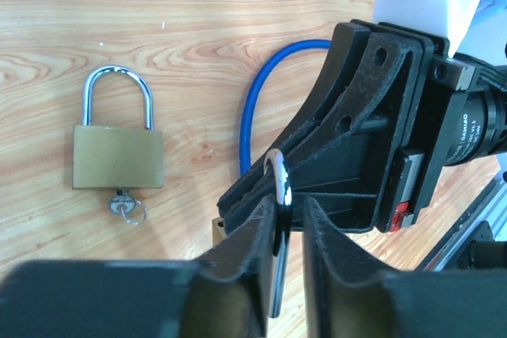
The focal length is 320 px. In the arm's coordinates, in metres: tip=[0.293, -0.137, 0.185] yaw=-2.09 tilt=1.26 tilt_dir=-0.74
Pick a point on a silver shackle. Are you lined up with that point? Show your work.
Silver shackle: at (105, 69)
Spot straight below the gripper: (178, 229)
Offset right in the picture ≈ -0.080 m
Offset up in the picture ≈ 0.130 m
Picture right, in the arm's axes = (cos(yaw), sin(yaw)) = (cos(-2.09), sin(-2.09)) = (-0.496, -0.868)
Picture up, in the arm's axes = (-sin(yaw), cos(yaw)) = (0.868, -0.496)
Move = offset right · picture right + offset up · picture up = -0.080 · (-0.496, -0.868) + 0.130 · (0.868, -0.496) = (0.153, 0.005) m
Target = tip + move = (0.293, -0.137) + (0.153, 0.005) = (0.446, -0.132) m
Distance to move = √(0.153² + 0.005²) = 0.153 m
Lined up (within 0.02 m)? 0.153 ≥ 0.02, so no
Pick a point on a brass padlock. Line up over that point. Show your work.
Brass padlock: at (118, 153)
Spot straight below the gripper: (178, 229)
Offset right in the picture ≈ -0.060 m
Offset up in the picture ≈ 0.055 m
Picture right, in the arm's axes = (cos(yaw), sin(yaw)) = (cos(-2.09), sin(-2.09)) = (-0.496, -0.868)
Picture up, in the arm's axes = (-sin(yaw), cos(yaw)) = (0.868, -0.496)
Move = offset right · picture right + offset up · picture up = -0.060 · (-0.496, -0.868) + 0.055 · (0.868, -0.496) = (0.077, 0.025) m
Target = tip + move = (0.293, -0.137) + (0.077, 0.025) = (0.370, -0.112) m
Distance to move = √(0.077² + 0.025²) = 0.081 m
Lined up to begin with (within 0.02 m)? 0.081 ≥ 0.02, so no
